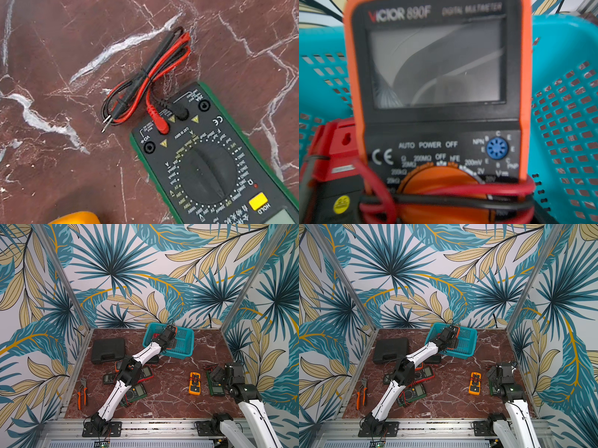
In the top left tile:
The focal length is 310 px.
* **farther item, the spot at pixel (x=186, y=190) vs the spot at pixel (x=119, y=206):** spot at pixel (x=119, y=206)
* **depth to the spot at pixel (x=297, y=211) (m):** 0.217
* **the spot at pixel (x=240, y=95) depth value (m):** 0.277
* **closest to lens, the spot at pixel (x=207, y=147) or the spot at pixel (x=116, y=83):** spot at pixel (x=207, y=147)
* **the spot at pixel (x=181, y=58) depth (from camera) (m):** 0.279
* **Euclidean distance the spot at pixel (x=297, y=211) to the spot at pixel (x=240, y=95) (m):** 0.103
